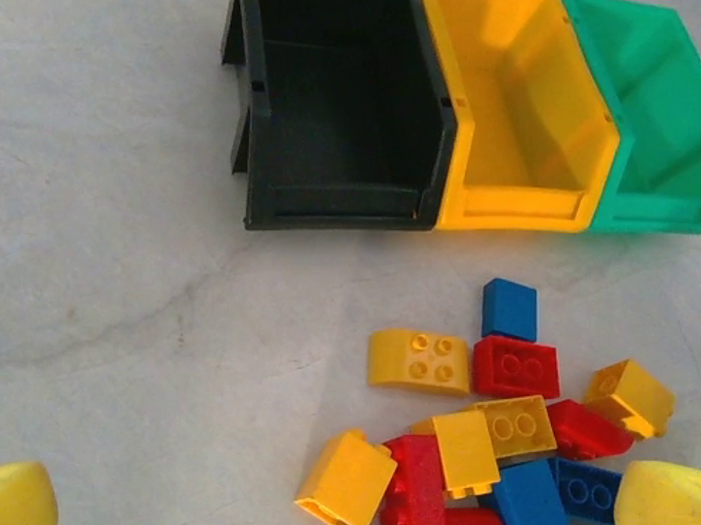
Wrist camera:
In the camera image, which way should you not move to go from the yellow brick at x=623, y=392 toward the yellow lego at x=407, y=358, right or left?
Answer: right
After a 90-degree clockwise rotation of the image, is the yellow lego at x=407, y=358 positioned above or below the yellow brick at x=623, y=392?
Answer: above
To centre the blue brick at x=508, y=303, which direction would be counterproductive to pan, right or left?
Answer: left
